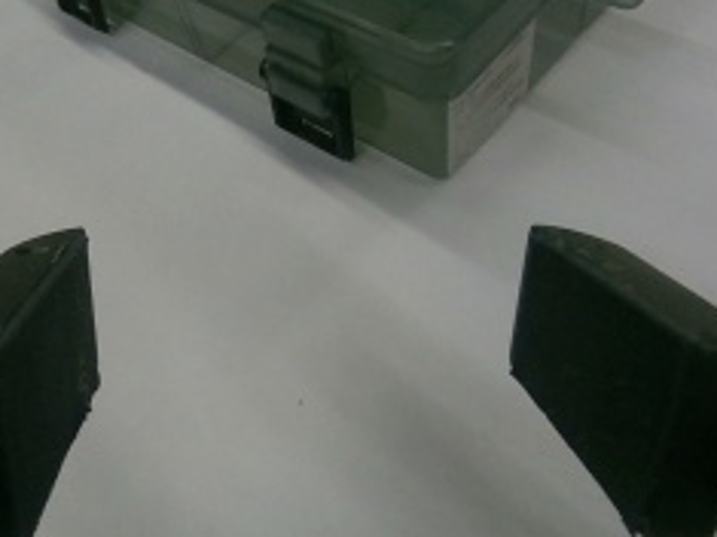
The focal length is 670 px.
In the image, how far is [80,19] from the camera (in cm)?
23.5

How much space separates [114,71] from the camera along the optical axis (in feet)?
0.741

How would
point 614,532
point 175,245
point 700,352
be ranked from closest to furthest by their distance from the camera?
point 700,352, point 614,532, point 175,245

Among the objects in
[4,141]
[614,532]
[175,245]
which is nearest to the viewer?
[614,532]

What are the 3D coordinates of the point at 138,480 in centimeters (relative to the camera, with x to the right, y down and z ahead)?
(-5.1, 4.9, 14.6)

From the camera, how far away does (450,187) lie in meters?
0.182

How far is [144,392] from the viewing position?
158 mm

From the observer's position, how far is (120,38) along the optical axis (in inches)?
9.28

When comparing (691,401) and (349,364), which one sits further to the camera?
(349,364)

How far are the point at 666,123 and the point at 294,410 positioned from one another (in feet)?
0.395

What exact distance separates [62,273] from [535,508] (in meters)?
0.102

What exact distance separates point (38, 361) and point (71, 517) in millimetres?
88

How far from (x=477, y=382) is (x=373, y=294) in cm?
3.3

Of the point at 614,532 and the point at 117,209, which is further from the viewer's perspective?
the point at 117,209

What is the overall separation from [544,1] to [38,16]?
19.5cm

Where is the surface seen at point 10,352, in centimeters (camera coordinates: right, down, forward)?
(-3.7, 0.9, 6.6)

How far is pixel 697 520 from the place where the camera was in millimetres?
81

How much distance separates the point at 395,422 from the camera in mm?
148

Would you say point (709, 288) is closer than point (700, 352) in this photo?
No

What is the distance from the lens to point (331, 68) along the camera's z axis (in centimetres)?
16.5

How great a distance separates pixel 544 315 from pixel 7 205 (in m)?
0.172

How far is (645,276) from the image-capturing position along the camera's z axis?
0.089 m

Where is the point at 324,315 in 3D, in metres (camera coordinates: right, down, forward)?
(-0.009, 0.012, 0.165)
